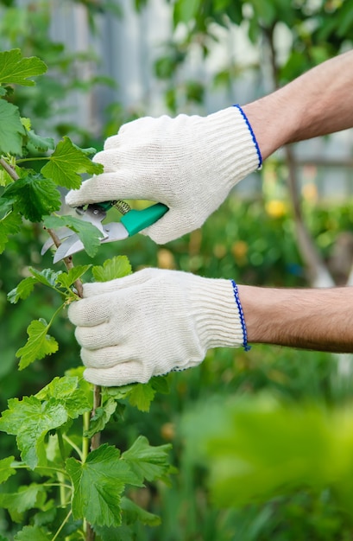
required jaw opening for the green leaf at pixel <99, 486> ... 0.3ft
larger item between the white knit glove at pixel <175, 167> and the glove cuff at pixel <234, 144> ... the white knit glove
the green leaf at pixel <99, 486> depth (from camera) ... 3.6ft
